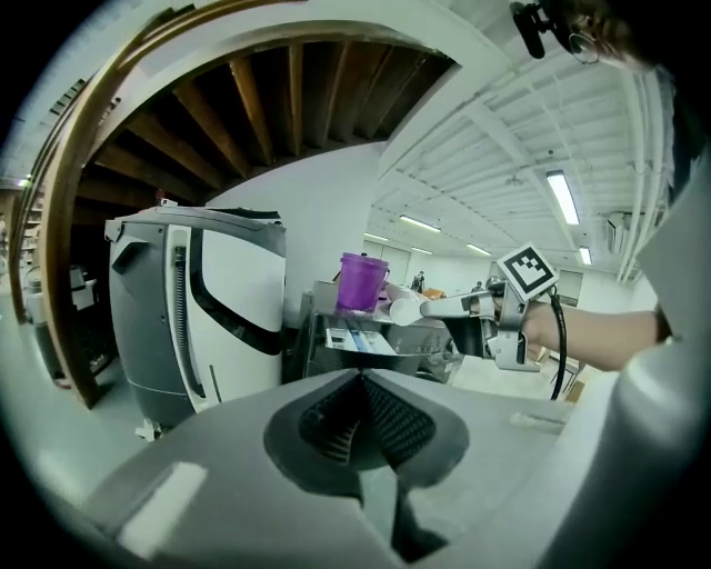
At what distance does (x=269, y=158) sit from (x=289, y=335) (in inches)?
71.94

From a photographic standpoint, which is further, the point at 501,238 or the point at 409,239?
the point at 409,239

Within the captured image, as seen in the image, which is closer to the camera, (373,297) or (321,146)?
(373,297)

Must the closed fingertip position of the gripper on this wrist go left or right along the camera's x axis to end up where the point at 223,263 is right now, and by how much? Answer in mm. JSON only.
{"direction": "left", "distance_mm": 395}

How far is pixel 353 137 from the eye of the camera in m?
1.465

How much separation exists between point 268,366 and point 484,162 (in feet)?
9.362

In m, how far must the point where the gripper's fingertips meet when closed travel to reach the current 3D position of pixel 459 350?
0.203

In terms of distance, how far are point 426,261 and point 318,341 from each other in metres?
6.725

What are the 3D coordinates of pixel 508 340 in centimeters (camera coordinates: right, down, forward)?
(18.5, 6.8, 16.0)

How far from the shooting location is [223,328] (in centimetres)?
42.3

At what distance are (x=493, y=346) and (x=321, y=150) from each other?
201.4cm

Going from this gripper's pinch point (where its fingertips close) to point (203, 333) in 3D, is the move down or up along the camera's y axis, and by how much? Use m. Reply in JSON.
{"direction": "down", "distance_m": 0.092}

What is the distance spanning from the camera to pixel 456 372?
575 mm

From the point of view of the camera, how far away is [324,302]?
0.512 meters

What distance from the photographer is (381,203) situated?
12.527 ft

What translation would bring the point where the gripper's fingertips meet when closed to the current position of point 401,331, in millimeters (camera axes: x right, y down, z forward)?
(116, 77, 347)

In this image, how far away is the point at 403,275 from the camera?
250.94 inches

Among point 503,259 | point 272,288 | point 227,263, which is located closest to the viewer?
point 503,259

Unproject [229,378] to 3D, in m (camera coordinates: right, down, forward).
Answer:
(-0.437, 0.316, 0.445)

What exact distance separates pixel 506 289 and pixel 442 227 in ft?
16.149

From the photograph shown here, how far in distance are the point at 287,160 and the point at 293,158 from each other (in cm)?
7.0

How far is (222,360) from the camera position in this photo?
42.9 centimetres

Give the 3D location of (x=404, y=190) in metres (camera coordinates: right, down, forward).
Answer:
(0.903, -1.830, 2.899)

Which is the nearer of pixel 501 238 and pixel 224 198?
pixel 224 198

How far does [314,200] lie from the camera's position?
1605 millimetres

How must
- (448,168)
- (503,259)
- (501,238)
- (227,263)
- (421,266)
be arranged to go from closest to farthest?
(503,259) < (227,263) < (448,168) < (501,238) < (421,266)

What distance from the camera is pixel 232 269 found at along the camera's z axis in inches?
16.83
